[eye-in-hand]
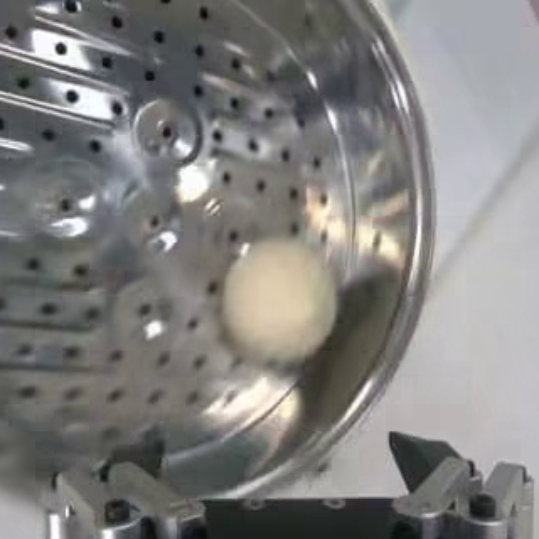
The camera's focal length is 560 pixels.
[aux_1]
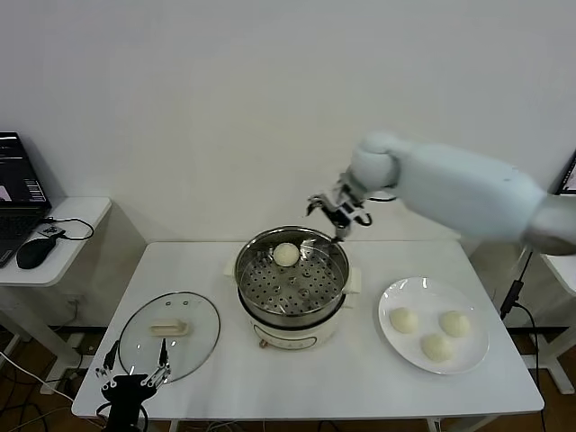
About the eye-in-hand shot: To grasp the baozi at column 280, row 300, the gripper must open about 71mm.
